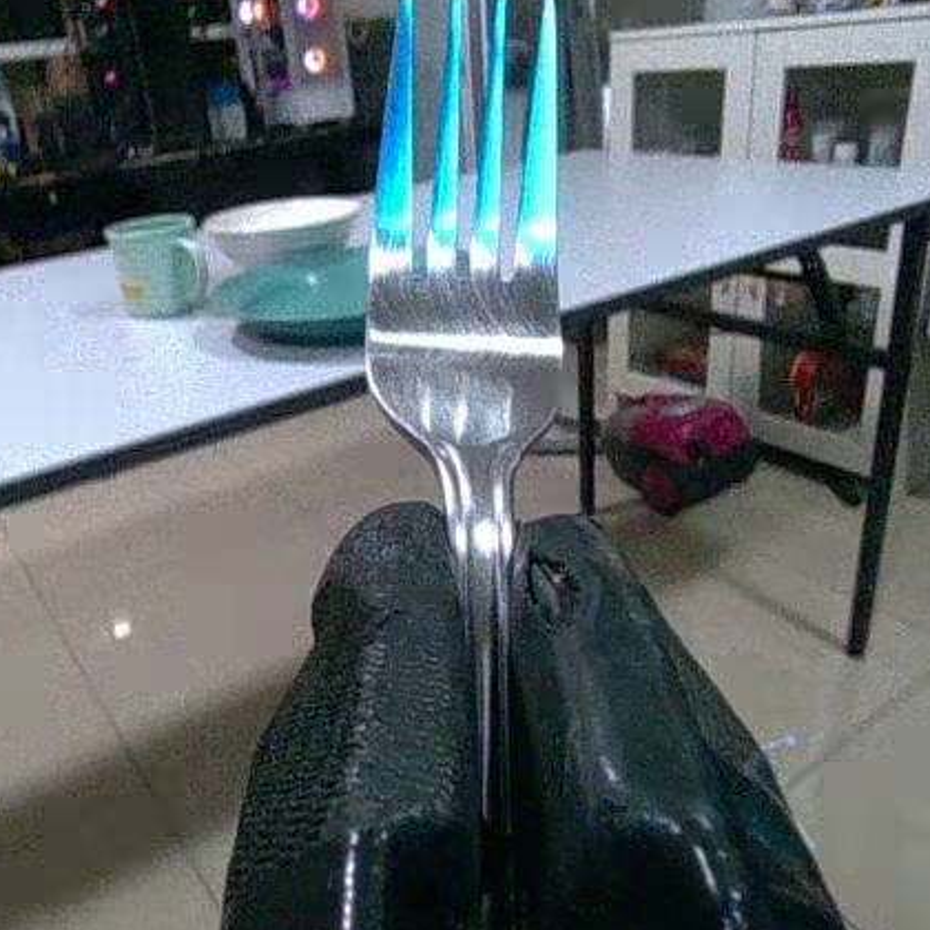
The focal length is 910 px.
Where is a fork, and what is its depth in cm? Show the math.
Location: (466, 339)
Edge pixels: (389, 414), (550, 421)
Apparent span = sqrt((550 - 389)**2 + (421 - 414)**2) = 161 px
True span ~ 2.0 cm
Distance from the camera = focal length * true span / apparent span = 910 * 2.0 / 161 = 11.3 cm
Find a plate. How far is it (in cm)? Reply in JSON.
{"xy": [306, 300], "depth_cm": 75.6}
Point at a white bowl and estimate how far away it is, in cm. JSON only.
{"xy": [277, 233], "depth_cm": 78.0}
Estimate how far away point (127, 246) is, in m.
0.739
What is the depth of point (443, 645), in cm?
6.9
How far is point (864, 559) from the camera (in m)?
1.193
